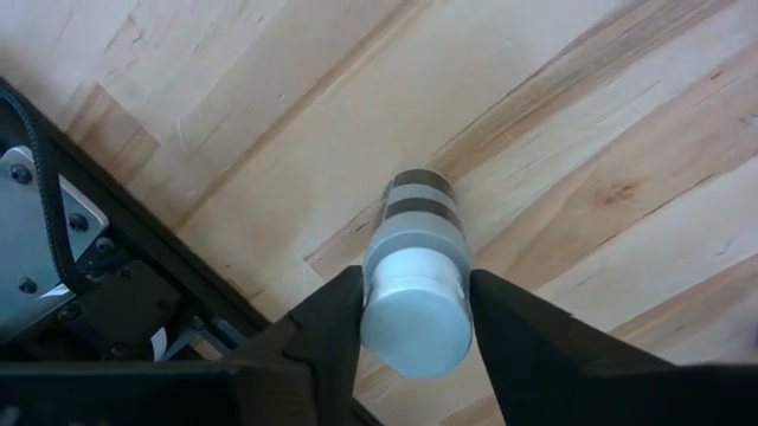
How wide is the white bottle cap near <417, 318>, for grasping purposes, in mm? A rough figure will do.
24 mm.
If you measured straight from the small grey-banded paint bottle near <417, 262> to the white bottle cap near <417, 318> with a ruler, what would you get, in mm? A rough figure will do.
14 mm.
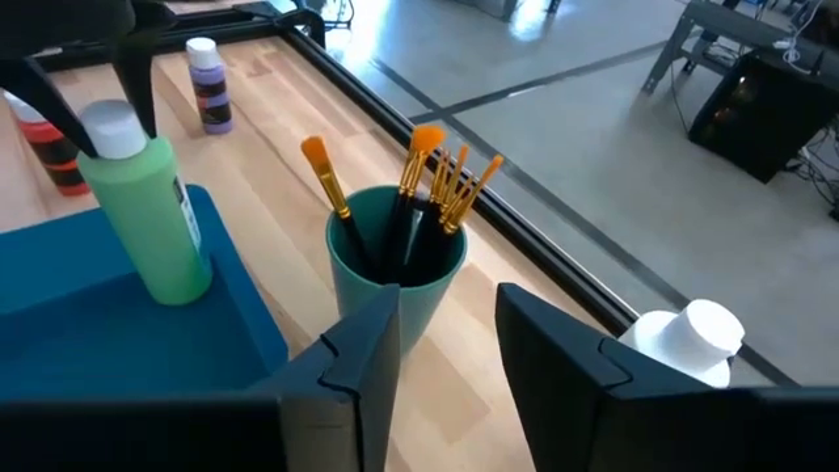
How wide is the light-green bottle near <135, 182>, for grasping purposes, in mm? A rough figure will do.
48 mm.
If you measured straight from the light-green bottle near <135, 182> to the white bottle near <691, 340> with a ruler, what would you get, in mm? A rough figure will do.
305 mm.
